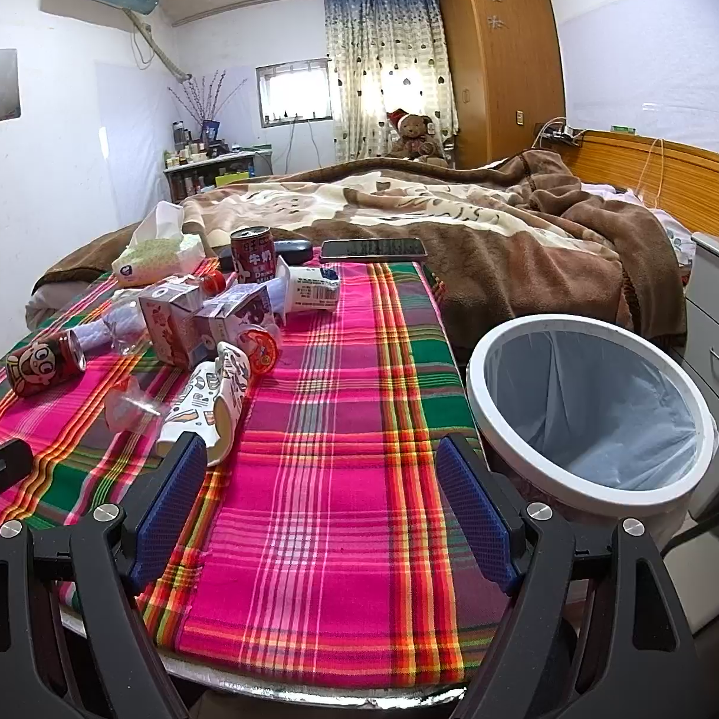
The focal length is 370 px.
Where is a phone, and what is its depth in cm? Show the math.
Position in the image: (357, 250)
Opposite edges: (320, 251), (424, 249)
Span in pixels = √((424 - 320)² + (251 - 249)²) = 104 px
Physical span ≈ 15.6 cm
Distance = focal length · physical span / span in pixels = 370 · 15.6 / 104 = 55.5 cm
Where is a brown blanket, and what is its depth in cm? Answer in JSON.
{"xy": [515, 240], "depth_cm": 68.0}
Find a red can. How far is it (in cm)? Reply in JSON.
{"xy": [53, 360], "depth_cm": 29.3}
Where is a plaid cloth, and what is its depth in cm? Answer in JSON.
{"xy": [321, 562], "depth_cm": 15.6}
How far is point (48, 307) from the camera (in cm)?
75.0
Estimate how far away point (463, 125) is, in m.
1.997
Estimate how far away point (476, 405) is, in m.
0.234
